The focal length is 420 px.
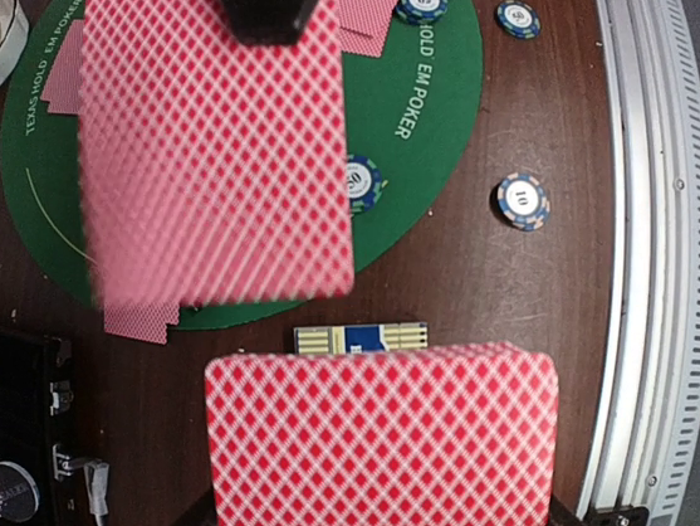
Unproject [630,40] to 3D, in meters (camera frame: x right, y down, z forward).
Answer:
(0.279, -0.230, 0.323)

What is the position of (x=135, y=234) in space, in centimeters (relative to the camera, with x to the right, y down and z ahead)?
(-4.7, -0.6, 8.4)

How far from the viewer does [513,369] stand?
0.068 metres

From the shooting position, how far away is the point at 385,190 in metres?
0.311

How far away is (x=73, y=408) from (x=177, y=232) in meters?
0.320

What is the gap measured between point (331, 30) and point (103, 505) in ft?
1.289

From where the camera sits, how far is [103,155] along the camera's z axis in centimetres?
8.2

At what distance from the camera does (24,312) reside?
1.021ft

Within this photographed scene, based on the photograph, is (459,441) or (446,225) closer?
(459,441)

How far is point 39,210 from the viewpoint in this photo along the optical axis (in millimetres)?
318

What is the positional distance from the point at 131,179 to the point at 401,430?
7.5 centimetres

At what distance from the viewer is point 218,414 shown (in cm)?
7.1

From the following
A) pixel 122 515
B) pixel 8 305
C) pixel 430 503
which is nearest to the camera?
pixel 430 503

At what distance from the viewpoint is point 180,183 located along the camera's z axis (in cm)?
8.3

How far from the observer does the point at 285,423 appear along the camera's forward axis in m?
0.069

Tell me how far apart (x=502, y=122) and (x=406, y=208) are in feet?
0.363

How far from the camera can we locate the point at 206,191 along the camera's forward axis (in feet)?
0.270

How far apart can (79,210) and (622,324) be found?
1.546 ft

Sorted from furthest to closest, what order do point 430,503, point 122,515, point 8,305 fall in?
point 8,305 > point 122,515 > point 430,503

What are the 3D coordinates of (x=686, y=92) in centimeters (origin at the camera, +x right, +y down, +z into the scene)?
(34.3, -18.1, 31.5)

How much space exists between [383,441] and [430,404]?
1.0 centimetres

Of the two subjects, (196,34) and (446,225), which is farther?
(446,225)

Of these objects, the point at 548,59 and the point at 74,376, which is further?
the point at 548,59
